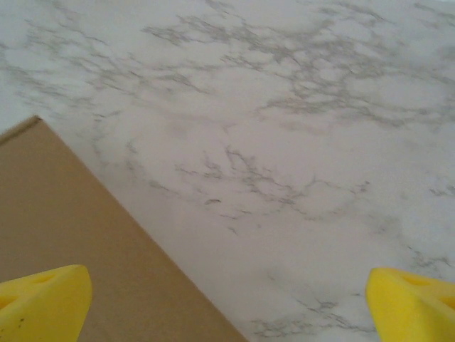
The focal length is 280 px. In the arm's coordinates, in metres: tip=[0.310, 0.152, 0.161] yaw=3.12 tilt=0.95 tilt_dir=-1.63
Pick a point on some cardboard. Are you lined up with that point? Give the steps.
Cardboard: at (60, 219)
Where the gripper would land, going straight down: (221, 311)
Gap right in the image ≈ -0.116 m
Gap up in the image ≈ 0.055 m
Image right, in the arm's axes = (cos(yaw), sin(yaw)) = (cos(3.12), sin(3.12)) = (-1.000, 0.022)
Image up, in the arm's axes = (-sin(yaw), cos(yaw)) = (-0.022, -1.000)
Move = gap right · image right + gap up · image up = -0.116 · (-1.000, 0.022) + 0.055 · (-0.022, -1.000) = (0.115, -0.058) m
Target = tip + move = (0.310, 0.152) + (0.115, -0.058) = (0.425, 0.094) m
Distance to move = √(0.115² + (-0.058)²) = 0.129 m
Lined up (within 0.02 m)? 0.129 ≥ 0.02, so no
